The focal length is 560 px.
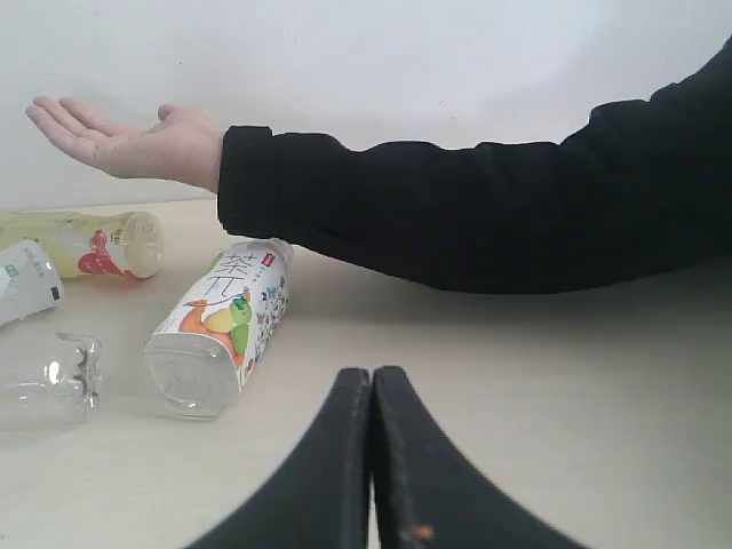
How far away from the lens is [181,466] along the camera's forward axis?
346mm

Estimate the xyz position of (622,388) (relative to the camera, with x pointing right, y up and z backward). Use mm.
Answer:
(169, -89, -371)

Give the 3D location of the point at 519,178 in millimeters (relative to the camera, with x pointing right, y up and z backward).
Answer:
(103, 49, -374)

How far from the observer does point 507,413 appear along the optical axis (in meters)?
0.360

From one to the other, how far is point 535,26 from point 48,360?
553 mm

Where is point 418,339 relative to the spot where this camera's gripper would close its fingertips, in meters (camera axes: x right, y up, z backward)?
(0.039, -0.033, -0.311)

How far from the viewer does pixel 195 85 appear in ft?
2.077

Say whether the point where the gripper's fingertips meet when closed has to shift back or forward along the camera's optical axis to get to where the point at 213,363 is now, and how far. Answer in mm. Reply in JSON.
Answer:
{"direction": "forward", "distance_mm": 224}

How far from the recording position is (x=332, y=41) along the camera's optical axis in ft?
1.981

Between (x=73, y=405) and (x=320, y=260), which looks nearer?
(x=73, y=405)

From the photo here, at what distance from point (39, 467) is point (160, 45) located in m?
0.438

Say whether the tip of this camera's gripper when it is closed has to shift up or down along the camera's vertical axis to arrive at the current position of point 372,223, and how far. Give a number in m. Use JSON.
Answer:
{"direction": "up", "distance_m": 0.053}

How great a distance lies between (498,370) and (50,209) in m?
0.611

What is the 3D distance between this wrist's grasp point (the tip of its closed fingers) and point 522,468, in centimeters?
24.0

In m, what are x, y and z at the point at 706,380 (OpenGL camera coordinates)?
(0.224, -0.084, -0.373)

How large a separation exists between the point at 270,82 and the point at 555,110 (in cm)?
32.1

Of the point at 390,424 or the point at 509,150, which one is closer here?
the point at 390,424

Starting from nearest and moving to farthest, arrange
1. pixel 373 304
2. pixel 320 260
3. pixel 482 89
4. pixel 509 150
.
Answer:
pixel 509 150
pixel 373 304
pixel 320 260
pixel 482 89

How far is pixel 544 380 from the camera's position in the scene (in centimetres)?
38.3

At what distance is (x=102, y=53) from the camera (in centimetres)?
61.6

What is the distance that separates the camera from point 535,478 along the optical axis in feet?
1.041

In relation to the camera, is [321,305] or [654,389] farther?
[321,305]

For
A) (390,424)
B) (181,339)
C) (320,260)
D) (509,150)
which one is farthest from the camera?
(320,260)

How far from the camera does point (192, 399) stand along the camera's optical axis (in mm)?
368

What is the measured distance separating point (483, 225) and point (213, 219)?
1.213 ft

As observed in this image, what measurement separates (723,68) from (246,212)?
31.7 centimetres

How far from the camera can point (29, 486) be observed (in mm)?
342
